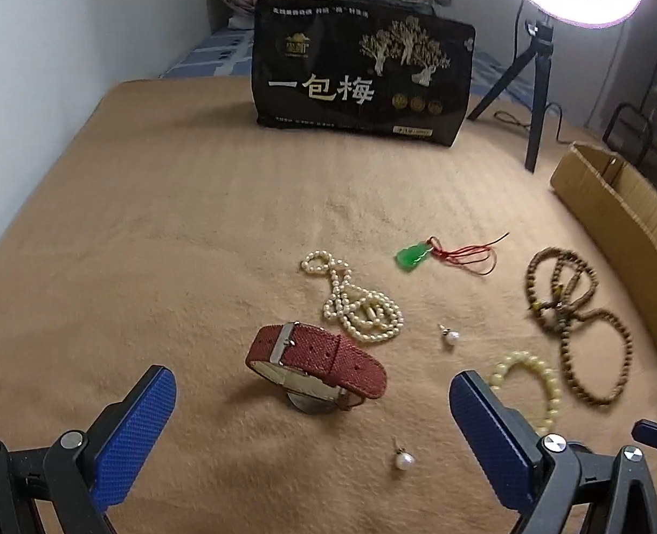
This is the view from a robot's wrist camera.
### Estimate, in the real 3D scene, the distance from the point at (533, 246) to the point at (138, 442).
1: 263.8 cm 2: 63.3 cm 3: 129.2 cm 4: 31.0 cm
4

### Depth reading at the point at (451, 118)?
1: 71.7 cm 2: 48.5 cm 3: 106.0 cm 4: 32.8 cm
4

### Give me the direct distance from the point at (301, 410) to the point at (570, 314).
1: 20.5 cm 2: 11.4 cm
1

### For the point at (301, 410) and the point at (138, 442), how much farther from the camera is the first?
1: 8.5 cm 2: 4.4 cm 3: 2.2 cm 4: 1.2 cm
1

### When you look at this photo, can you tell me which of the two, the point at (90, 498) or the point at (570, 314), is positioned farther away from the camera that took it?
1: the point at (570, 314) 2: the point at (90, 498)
1

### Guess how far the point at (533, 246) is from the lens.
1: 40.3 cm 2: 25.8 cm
2

